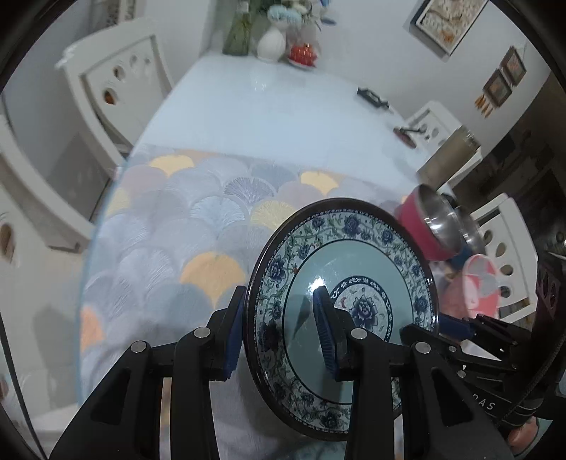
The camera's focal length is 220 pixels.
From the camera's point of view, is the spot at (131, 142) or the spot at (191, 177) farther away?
spot at (131, 142)
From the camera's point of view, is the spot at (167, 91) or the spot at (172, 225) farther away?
spot at (167, 91)
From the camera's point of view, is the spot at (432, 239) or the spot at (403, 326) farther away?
spot at (432, 239)
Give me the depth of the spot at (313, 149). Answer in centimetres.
33.5
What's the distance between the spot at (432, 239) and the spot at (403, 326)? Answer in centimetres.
13.6
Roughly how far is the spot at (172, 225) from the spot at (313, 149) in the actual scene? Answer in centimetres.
25.1
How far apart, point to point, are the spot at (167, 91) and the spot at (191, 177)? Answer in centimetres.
45.5
